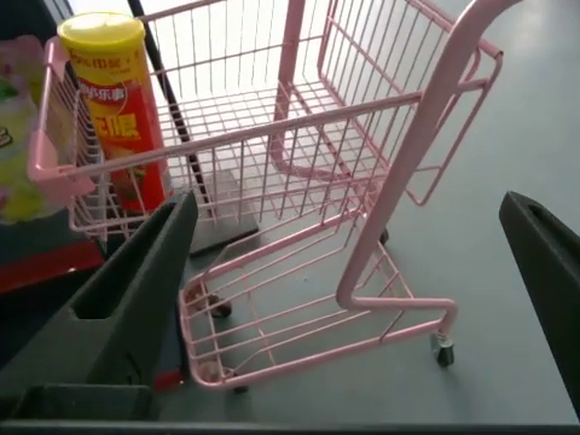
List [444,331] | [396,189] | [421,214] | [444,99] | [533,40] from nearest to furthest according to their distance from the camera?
1. [444,99]
2. [396,189]
3. [444,331]
4. [421,214]
5. [533,40]

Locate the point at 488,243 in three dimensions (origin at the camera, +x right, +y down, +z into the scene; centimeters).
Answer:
(60.5, 8.0, 116.9)

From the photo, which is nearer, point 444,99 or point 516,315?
point 444,99

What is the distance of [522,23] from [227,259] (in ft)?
6.640

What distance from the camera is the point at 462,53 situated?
33.7 centimetres

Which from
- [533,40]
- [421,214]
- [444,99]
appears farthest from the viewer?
[533,40]

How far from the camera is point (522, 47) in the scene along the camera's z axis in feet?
6.179

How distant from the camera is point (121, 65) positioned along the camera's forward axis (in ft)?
1.185

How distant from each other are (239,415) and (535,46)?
210.2cm

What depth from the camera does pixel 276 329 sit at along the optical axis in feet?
3.358

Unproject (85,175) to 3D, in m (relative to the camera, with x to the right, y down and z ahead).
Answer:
(-0.187, -0.038, 0.377)

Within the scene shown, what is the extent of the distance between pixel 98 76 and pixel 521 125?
5.221ft

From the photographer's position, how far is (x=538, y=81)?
5.564 ft

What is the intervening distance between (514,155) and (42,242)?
4.766 feet

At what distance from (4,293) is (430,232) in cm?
104.1

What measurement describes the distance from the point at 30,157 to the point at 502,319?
3.504 feet

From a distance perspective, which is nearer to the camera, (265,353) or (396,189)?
(396,189)

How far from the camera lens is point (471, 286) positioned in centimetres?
108.0

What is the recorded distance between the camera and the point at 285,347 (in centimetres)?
99.3

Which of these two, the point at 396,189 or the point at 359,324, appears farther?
the point at 359,324

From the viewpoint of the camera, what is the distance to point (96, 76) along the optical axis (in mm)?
363

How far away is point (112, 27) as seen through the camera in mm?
356

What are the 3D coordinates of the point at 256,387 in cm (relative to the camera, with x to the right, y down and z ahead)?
(-7.6, 40.1, 94.2)
